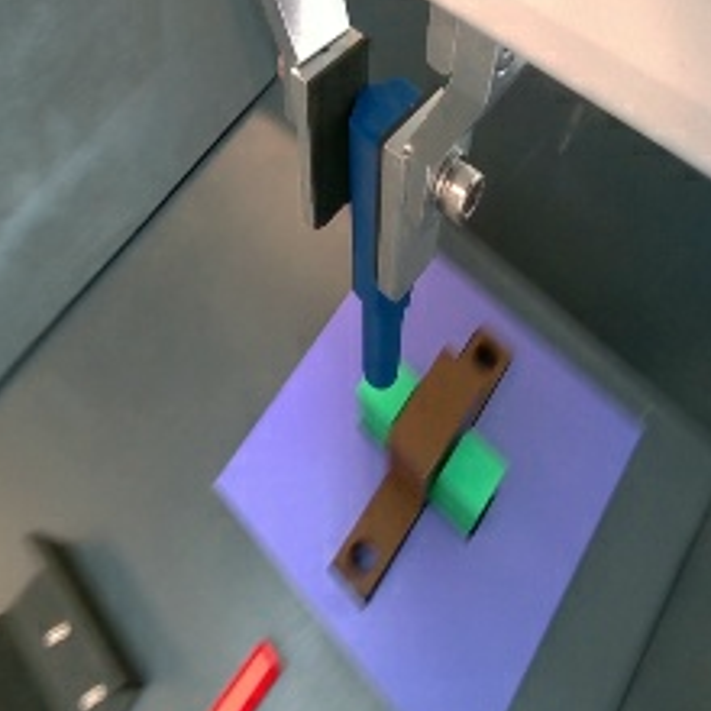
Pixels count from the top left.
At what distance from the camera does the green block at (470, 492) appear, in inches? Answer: 12.6
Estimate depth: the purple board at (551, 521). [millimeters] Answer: 364
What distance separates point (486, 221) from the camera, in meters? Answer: 0.482
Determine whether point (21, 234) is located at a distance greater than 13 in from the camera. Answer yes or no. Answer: yes
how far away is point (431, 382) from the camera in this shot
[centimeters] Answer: 31.7
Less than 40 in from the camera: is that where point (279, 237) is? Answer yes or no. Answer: yes
